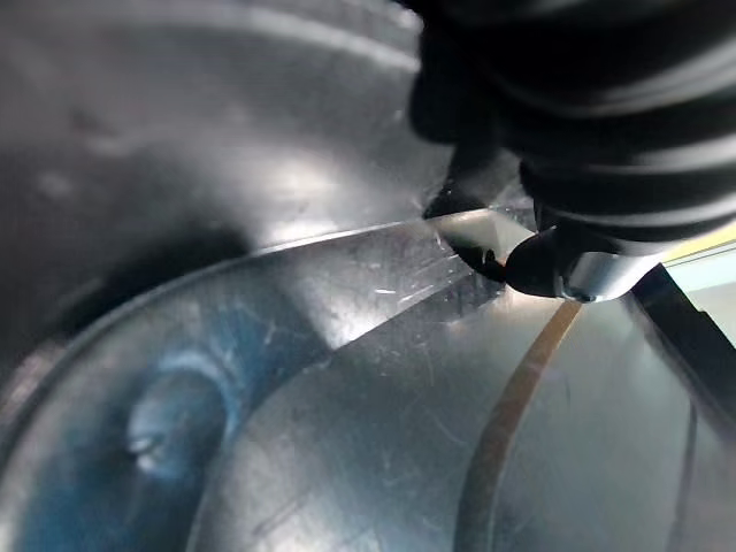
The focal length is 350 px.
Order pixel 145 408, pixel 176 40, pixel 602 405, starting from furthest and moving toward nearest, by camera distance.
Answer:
pixel 602 405, pixel 145 408, pixel 176 40

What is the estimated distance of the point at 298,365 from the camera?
3.03 inches

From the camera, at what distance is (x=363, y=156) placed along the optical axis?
0.204 ft

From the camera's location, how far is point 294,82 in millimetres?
46

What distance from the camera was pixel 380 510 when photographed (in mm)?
75

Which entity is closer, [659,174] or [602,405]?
[659,174]

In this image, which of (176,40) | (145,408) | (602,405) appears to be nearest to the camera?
(176,40)

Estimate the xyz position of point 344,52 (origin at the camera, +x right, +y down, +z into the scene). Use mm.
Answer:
(-4, -31, 46)

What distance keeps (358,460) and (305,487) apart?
0.013 metres

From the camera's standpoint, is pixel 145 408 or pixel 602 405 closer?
pixel 145 408

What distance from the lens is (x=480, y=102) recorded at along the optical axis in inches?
2.46

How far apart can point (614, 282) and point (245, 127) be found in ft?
0.264

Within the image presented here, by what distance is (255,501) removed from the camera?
6.5 cm

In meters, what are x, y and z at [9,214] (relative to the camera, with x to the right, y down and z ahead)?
(-0.044, -0.009, 0.041)

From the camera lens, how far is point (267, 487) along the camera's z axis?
0.066m

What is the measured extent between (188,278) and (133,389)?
2.1 centimetres

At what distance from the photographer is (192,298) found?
6.7cm

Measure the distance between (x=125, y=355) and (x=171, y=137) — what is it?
1.53 inches

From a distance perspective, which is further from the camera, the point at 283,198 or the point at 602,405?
the point at 602,405

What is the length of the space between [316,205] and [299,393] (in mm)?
41

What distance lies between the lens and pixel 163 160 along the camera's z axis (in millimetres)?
46

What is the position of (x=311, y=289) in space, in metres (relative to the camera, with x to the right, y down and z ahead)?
(-0.015, 0.000, 0.078)
